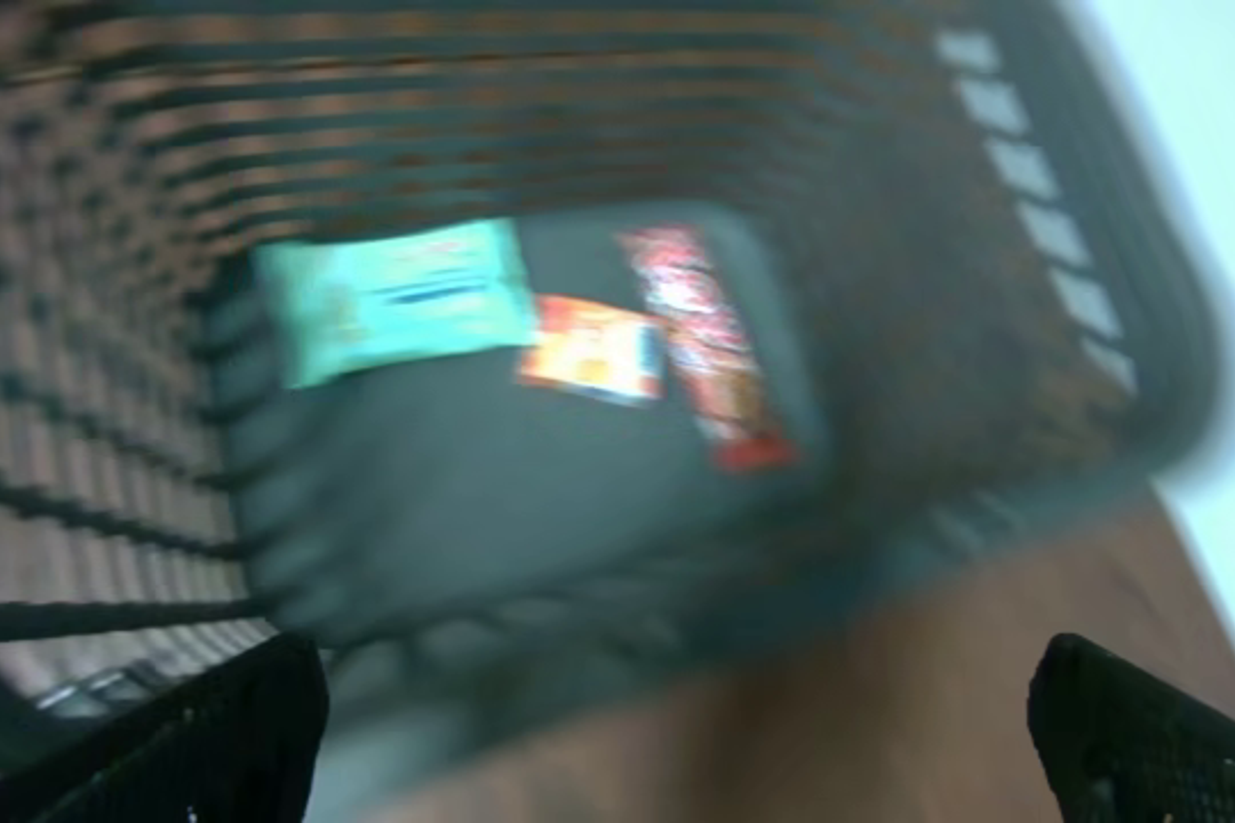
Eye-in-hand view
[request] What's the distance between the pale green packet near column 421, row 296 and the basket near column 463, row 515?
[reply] 129 millimeters
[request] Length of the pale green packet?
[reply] 140 millimeters
